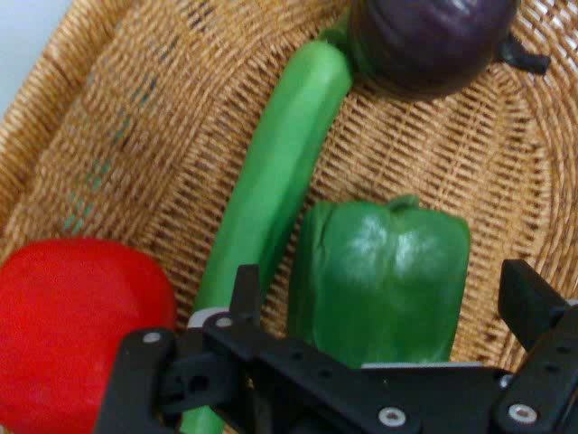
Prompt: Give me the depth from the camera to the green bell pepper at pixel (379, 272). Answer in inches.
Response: 7.7 in

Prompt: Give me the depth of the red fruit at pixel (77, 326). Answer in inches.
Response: 7.2 in

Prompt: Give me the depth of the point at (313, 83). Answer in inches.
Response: 8.9 in

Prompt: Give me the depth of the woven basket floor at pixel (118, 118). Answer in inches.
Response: 9.4 in

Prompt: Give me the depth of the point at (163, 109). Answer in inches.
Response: 9.6 in

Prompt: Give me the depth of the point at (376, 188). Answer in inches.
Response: 9.9 in

